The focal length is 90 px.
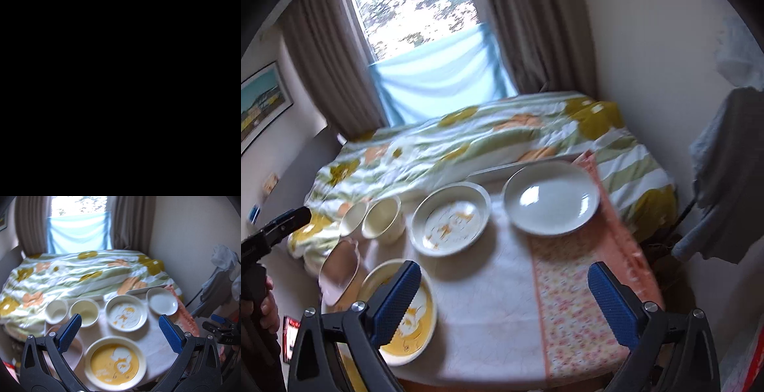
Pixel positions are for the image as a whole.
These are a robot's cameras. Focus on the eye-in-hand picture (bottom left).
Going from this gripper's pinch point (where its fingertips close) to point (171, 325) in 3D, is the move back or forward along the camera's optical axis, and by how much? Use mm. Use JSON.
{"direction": "back", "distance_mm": 47}

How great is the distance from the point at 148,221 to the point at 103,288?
1.215 meters

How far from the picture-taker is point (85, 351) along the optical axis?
25.2 centimetres

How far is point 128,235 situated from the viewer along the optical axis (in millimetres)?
1187

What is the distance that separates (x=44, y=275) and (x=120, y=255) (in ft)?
2.996

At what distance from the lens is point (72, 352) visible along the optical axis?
23.8 centimetres

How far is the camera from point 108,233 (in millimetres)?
1285

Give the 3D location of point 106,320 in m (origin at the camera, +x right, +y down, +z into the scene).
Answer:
(-0.055, 0.125, 0.351)

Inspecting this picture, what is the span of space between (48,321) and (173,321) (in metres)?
0.542

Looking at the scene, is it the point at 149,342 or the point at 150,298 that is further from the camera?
the point at 150,298

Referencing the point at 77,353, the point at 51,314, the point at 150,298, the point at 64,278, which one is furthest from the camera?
the point at 64,278

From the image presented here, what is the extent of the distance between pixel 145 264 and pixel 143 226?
0.692 meters

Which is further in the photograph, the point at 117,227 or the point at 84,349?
the point at 117,227

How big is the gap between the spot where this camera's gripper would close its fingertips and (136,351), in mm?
228

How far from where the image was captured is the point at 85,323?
328 millimetres

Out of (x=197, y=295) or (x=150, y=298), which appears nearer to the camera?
(x=150, y=298)

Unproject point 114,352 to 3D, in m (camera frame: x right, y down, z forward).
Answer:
(-0.020, 0.218, 0.268)

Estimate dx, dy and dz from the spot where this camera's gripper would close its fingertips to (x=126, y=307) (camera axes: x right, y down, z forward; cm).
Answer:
(2.6, 4.5, 27.5)

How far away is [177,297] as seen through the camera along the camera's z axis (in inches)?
17.13

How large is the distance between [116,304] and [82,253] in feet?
3.126

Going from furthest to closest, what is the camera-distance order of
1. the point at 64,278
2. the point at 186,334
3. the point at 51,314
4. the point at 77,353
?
the point at 64,278 → the point at 51,314 → the point at 77,353 → the point at 186,334

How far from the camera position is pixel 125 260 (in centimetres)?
105.2

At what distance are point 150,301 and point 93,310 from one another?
0.896ft

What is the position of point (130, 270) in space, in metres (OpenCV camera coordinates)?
(0.100, -0.183, 0.878)

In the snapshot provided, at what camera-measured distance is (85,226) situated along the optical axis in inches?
42.59

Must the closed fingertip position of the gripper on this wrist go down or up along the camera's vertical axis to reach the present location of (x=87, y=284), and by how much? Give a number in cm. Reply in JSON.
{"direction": "up", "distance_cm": 7.1}

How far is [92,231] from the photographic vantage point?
117.7cm
